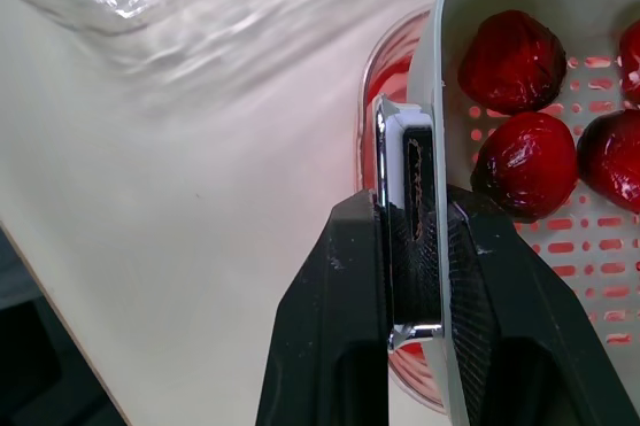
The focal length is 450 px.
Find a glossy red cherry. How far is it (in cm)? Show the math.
Pixel: (514, 64)
Endpoints: (494, 110), (538, 22)
Size in the image = √((538 − 494)² + (110 − 22)²) = 98 px
Physical size ≈ 2.7 cm
Distance from the camera = focal length × physical size ÷ size in the image = 450 × 2.7 ÷ 98 = 12.4 cm
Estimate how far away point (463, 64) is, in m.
0.133
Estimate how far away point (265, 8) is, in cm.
22.1
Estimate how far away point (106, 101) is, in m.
0.209
